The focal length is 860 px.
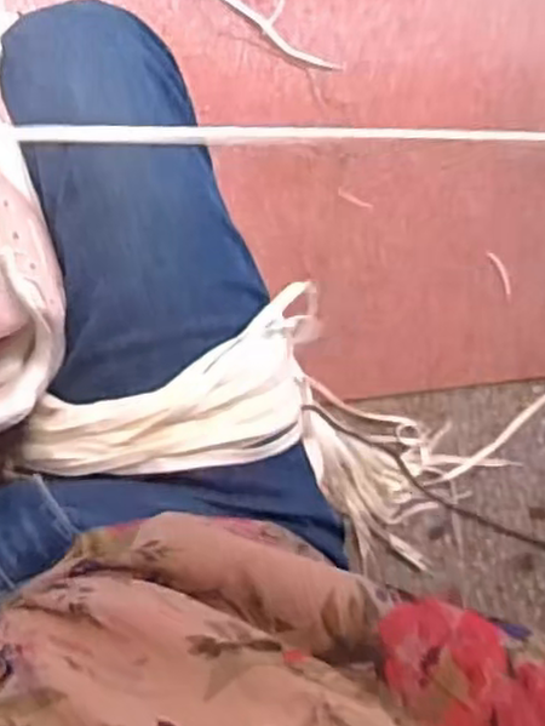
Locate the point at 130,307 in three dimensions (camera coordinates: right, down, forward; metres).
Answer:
(-0.076, -0.029, 0.450)

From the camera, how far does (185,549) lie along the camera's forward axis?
32.8cm

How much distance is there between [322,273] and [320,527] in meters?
0.491

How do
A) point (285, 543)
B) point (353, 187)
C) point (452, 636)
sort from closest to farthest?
point (452, 636) → point (285, 543) → point (353, 187)

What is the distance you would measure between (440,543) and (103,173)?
2.457 ft

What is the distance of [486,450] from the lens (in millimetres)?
1049

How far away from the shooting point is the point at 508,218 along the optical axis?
1003 mm

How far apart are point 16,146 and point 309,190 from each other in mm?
518

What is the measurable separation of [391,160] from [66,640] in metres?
0.755

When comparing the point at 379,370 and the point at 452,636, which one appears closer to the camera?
the point at 452,636

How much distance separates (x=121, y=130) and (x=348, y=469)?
60.6cm

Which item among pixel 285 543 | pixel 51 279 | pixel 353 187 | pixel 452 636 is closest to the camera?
pixel 452 636

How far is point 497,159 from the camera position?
3.207 ft

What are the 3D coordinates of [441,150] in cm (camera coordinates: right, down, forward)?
(17.4, -22.3, 95.8)

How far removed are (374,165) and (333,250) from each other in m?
0.098

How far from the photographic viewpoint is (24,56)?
45.3cm

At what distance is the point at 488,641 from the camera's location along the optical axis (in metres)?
0.314

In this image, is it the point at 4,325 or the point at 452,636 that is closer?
the point at 452,636

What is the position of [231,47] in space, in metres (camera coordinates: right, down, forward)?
(-0.044, -0.316, 0.882)

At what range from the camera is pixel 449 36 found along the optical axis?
3.183 ft

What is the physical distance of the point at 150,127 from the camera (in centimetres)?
46.3

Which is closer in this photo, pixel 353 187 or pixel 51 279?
pixel 51 279

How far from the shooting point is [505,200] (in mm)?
997
